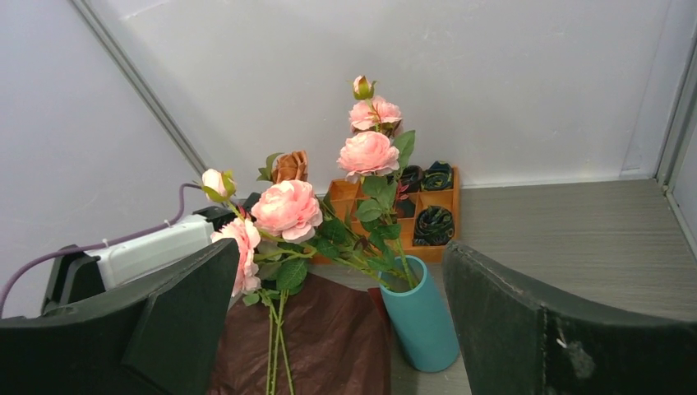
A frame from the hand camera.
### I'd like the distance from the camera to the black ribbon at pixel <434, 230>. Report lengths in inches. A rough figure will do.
about 28 inches

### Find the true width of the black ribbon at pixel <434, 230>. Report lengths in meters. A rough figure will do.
about 0.08 meters

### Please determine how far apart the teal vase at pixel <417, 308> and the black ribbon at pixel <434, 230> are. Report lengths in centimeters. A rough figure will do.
about 27 centimeters

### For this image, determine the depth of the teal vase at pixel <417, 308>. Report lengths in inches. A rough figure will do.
about 19 inches

